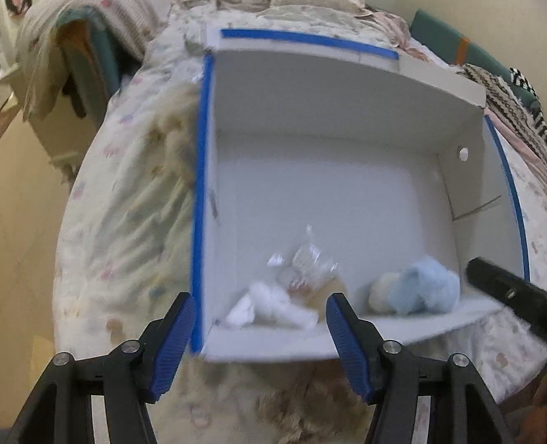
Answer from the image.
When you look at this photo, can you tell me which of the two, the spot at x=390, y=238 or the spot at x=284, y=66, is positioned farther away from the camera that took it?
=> the spot at x=390, y=238
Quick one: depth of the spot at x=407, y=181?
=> 30.6 cm
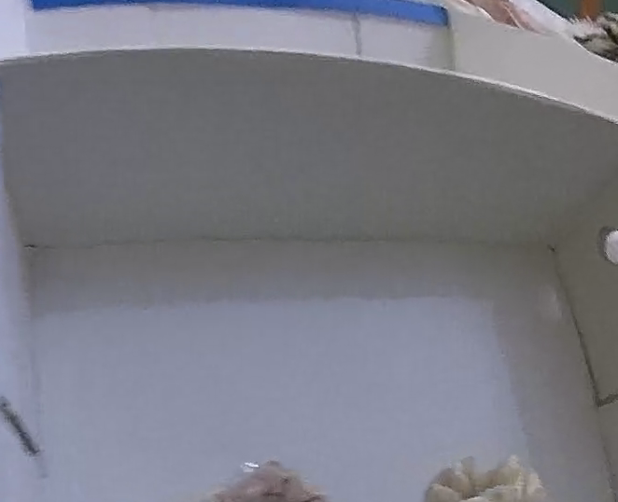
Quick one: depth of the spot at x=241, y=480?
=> 23.7 cm
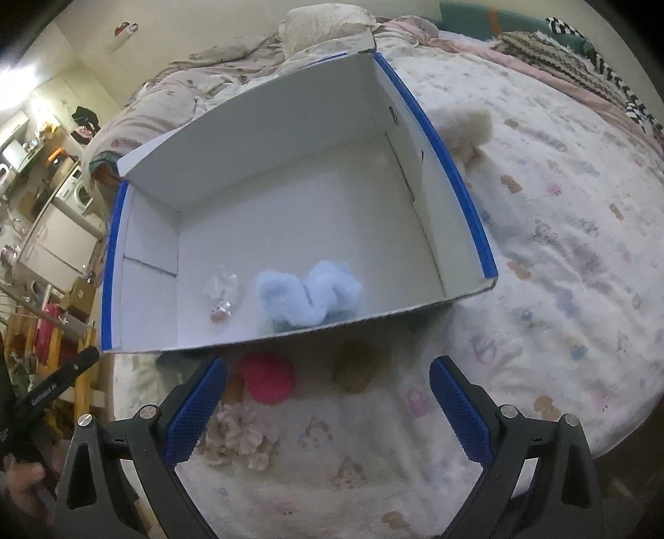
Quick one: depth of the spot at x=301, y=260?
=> 26.5 cm
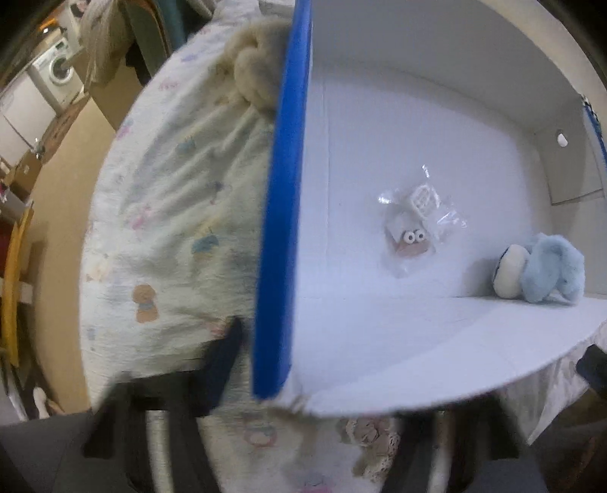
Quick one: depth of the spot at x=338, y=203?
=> 15.3 cm
